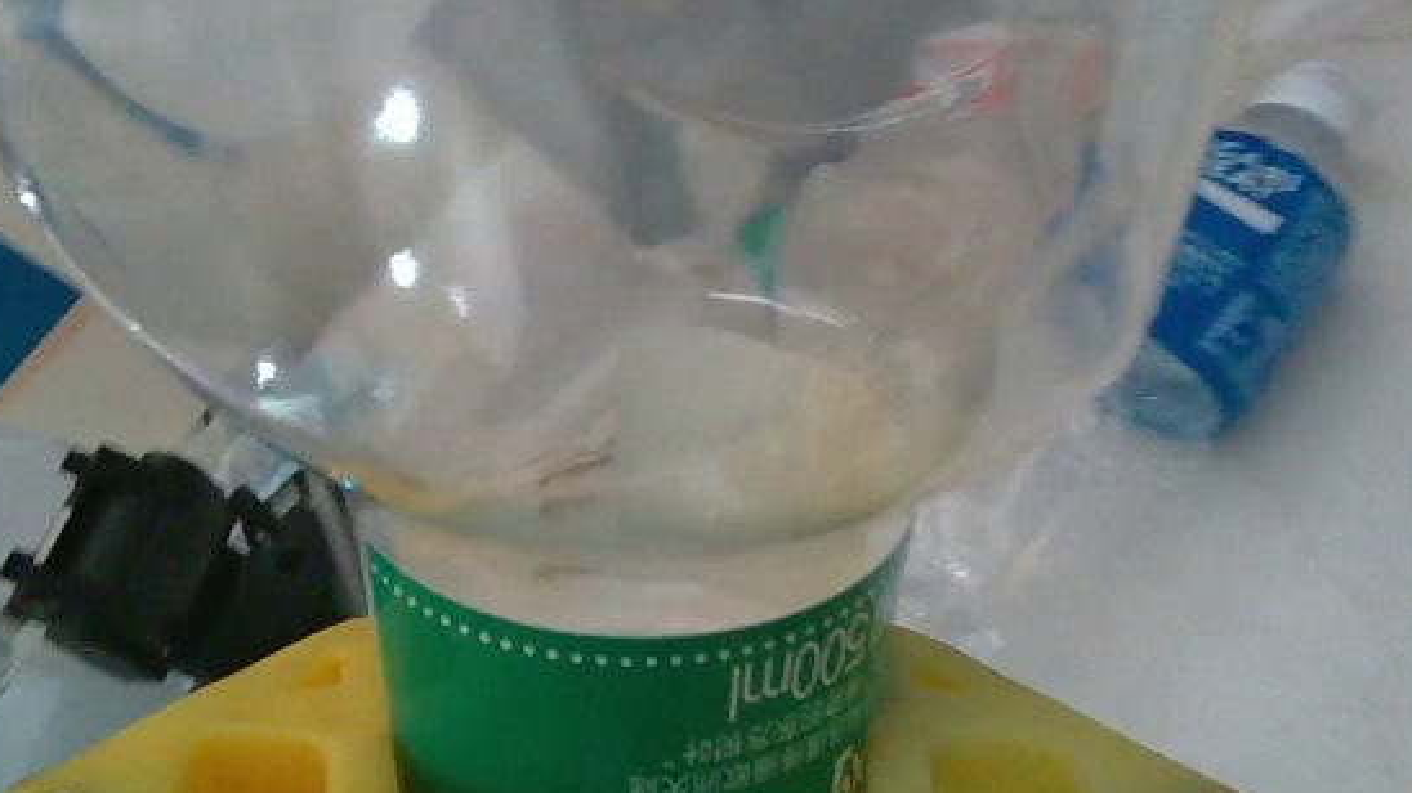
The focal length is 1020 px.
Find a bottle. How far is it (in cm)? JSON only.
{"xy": [1271, 217], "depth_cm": 26.4}
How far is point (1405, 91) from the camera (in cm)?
31.7
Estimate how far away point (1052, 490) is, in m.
0.315
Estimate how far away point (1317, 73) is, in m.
0.294
